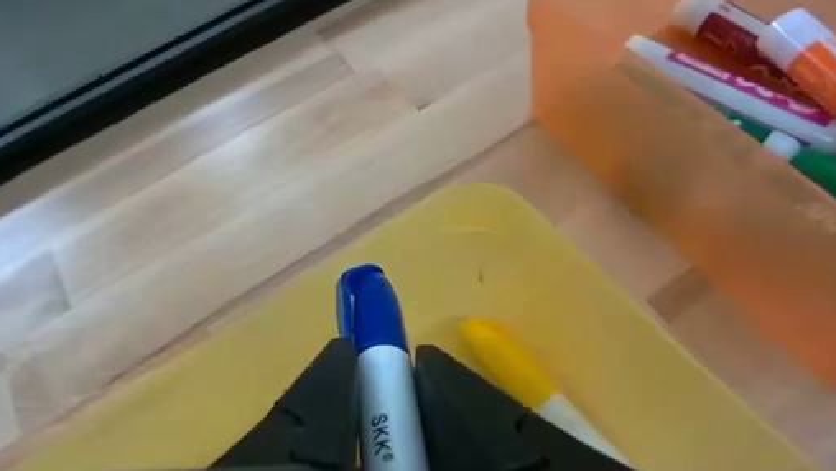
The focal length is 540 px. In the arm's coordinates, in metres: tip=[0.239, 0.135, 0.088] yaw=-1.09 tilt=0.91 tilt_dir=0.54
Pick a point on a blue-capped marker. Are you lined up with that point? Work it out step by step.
Blue-capped marker: pixel (379, 404)
Going straight down, the gripper lands at: (392, 366)
Error right in the picture ≈ -0.003 m
Error up in the picture ≈ -0.012 m
Picture right, in the arm's axes = (cos(yaw), sin(yaw)) = (cos(-1.09), sin(-1.09)) = (0.462, -0.887)
Picture up, in the arm's axes = (-sin(yaw), cos(yaw)) = (0.887, 0.462)
Move = error right * picture right + error up * picture up = -0.003 * (0.462, -0.887) + (-0.012) * (0.887, 0.462) = (-0.012, -0.003) m
Target = tip + move = (0.239, 0.135) + (-0.012, -0.003) = (0.227, 0.132) m
Length of the move = sqrt((-0.012)^2 + (-0.003)^2) = 0.012 m
Lined up (within 0.02 m)? 0.012 < 0.02, so yes
